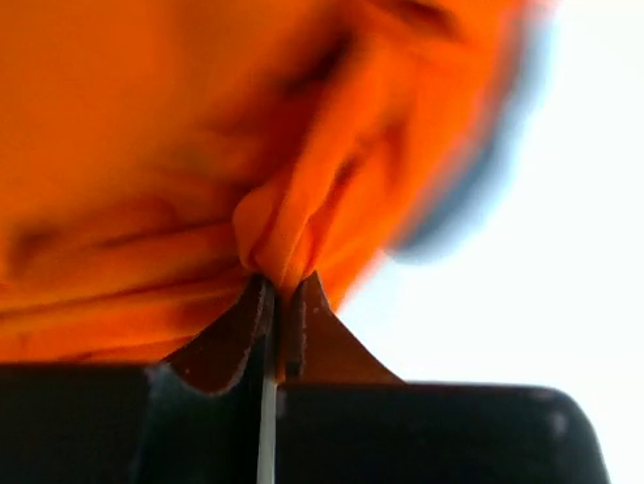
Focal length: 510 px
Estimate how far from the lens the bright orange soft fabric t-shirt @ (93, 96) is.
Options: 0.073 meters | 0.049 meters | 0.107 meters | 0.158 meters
0.158 meters
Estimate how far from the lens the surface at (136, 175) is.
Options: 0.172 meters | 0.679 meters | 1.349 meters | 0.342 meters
0.172 meters
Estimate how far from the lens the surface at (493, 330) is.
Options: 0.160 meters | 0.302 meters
0.302 meters
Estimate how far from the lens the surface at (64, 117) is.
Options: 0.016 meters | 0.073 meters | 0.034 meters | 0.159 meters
0.159 meters
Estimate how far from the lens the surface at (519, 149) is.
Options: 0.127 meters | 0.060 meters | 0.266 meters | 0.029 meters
0.266 meters
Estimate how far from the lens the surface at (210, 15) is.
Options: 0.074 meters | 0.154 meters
0.154 meters
